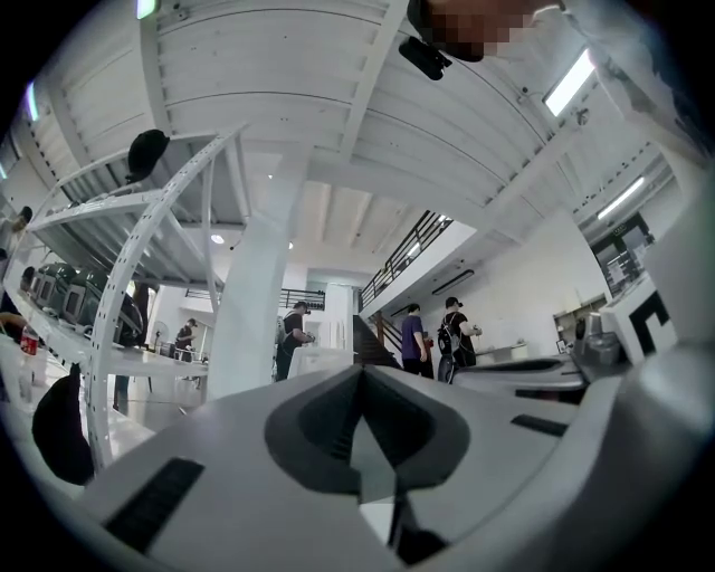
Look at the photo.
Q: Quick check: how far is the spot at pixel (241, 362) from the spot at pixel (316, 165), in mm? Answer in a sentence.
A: The estimated distance from the spot at pixel (316, 165) to the spot at pixel (241, 362) is 1590 millimeters.
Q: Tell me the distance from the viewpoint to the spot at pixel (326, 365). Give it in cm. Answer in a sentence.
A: The spot at pixel (326, 365) is at a depth of 102.9 centimeters.
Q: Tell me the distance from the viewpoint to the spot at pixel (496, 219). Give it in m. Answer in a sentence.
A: The spot at pixel (496, 219) sits 2.155 meters from the camera.
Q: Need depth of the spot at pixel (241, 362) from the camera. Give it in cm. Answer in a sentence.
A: The estimated depth of the spot at pixel (241, 362) from the camera is 53.5 centimeters.
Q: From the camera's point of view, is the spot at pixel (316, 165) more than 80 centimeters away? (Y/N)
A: Y
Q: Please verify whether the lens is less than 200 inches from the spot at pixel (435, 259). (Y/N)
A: Y
